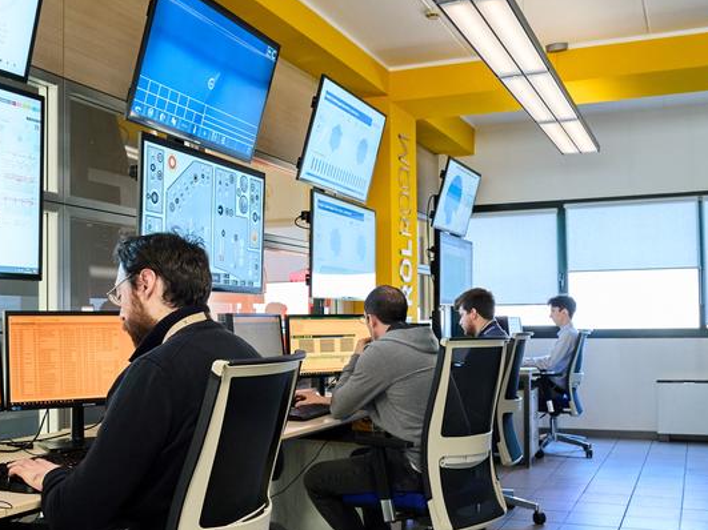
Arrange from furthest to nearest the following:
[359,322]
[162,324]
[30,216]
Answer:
[359,322]
[30,216]
[162,324]

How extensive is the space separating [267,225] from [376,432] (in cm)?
182

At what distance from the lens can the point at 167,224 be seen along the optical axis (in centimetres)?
352

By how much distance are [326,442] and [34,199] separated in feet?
5.78

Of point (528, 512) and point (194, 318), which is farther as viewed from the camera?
point (528, 512)

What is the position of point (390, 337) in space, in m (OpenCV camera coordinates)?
(0.14, 0.30, 3.38)

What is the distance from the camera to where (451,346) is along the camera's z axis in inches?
118

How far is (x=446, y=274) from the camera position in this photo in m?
7.00

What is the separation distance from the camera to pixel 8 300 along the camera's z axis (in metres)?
3.18

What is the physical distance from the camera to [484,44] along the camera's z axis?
14.4 ft

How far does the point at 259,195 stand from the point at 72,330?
178 cm

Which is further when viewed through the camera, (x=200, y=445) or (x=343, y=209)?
(x=343, y=209)

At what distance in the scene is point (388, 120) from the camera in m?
6.40

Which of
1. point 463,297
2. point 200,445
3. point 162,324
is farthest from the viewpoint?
point 463,297

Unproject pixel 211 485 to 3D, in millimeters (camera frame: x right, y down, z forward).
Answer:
(-305, 471, 1756)

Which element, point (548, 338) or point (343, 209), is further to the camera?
point (548, 338)

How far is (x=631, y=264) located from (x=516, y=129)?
69.1 inches

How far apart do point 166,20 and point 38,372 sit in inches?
64.1

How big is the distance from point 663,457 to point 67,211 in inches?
212

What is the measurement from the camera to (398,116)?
6.54 metres

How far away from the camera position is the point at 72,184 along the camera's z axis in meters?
3.51

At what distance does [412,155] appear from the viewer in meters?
6.81

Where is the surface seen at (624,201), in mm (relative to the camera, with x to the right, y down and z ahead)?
(2600, -602, 8161)
